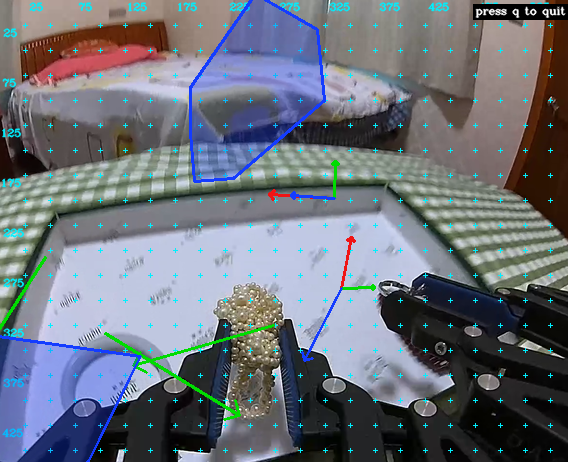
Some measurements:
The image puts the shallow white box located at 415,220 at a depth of 0.266 metres.
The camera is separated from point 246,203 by 0.265 metres.
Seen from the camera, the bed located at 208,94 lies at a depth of 0.485 metres.
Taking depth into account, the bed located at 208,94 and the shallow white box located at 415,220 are 0.412 metres apart.
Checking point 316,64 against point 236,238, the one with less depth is point 236,238.
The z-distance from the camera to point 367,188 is 0.299 metres.
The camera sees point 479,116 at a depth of 1.277 metres.
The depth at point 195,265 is 0.220 metres.
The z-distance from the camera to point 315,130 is 0.796 metres.
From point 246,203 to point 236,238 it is 0.034 metres.
